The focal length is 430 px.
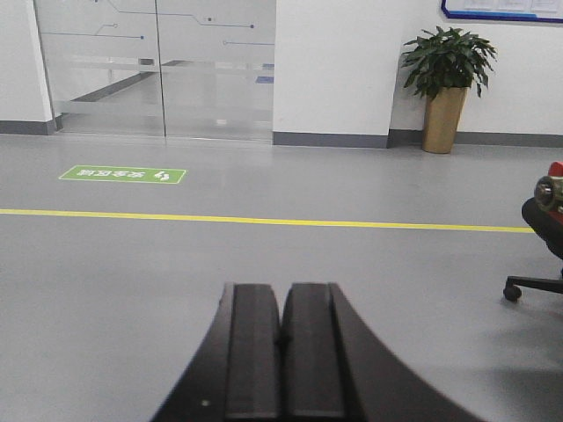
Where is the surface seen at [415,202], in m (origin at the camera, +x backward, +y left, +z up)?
(-2.522, -0.775, -0.029)

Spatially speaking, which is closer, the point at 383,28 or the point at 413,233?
the point at 413,233

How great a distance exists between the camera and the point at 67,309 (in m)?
1.528

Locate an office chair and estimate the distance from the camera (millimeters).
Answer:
(555, 238), 1381 millimeters

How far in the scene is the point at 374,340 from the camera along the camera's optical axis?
0.106 meters

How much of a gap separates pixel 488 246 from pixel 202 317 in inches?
54.36

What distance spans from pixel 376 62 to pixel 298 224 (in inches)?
68.71

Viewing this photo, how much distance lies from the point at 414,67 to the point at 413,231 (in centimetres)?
181.7

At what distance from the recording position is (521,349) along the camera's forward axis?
1425 mm

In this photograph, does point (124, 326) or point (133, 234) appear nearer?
point (124, 326)

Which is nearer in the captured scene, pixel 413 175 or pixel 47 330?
pixel 47 330

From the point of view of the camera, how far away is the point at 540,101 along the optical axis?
3.620 meters

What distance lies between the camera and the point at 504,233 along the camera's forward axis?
2197mm

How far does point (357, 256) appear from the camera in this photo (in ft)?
6.343

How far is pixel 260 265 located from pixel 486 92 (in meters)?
2.764

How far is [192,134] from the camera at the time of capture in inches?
142.20

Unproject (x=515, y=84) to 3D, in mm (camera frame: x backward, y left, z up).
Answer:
(-3577, -1911, 924)

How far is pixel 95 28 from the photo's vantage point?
10.936 feet
